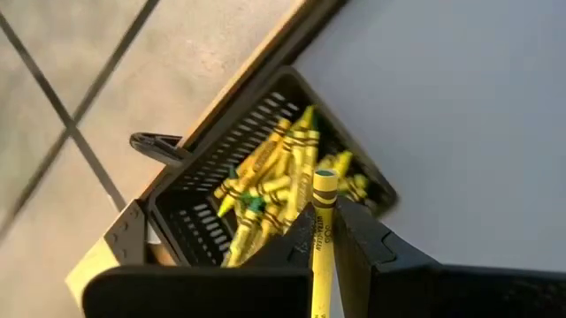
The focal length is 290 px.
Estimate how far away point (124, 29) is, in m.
1.430
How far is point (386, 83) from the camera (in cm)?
21.1
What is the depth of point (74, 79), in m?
1.572
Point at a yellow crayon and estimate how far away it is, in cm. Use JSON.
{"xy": [266, 159], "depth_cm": 23.3}
